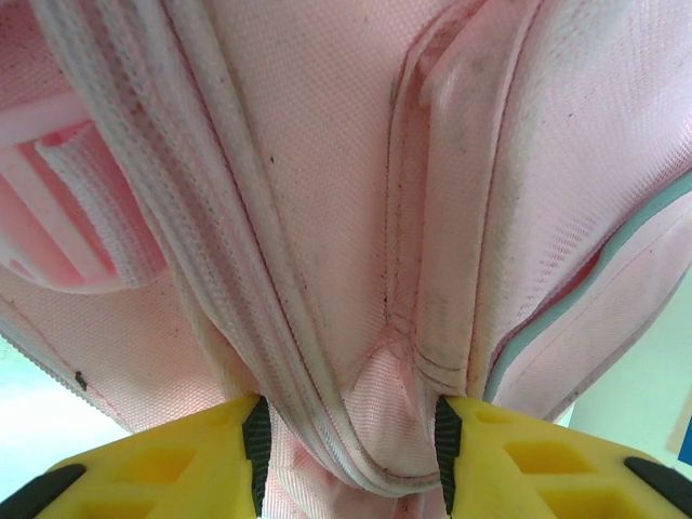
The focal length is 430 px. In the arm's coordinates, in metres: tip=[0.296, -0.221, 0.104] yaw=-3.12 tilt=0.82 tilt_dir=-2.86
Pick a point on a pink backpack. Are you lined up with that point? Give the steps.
Pink backpack: at (483, 235)
Spot straight below the gripper: (347, 410)
Offset right in the image ≈ 0.018 m
Offset up in the image ≈ 0.041 m
Image right, in the arm's axes = (cos(yaw), sin(yaw)) = (cos(-3.12), sin(-3.12)) = (-1.000, -0.022)
Image up, in the arm's axes = (-sin(yaw), cos(yaw)) = (0.022, -1.000)
Move = offset right * image right + offset up * image up = 0.018 * (-1.000, -0.022) + 0.041 * (0.022, -1.000) = (-0.017, -0.041) m
New position = tip + move = (0.296, -0.221) + (-0.017, -0.041) = (0.279, -0.262) m
Length of the move = sqrt((-0.017)^2 + (-0.041)^2) = 0.044 m
Lined up (within 0.02 m)? 0.044 >= 0.02, so no
